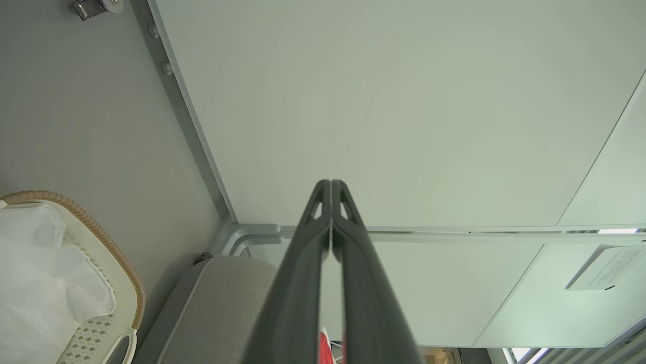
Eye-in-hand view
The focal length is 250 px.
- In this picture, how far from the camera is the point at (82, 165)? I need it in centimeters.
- 44.3 cm.
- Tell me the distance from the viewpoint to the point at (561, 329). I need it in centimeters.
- 108.6 cm.
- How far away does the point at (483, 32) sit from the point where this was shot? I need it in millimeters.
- 493 mm.
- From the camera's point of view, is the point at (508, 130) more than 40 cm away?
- Yes.
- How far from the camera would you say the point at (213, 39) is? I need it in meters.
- 0.560 m.
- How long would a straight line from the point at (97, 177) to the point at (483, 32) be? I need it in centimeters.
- 83.0 cm.
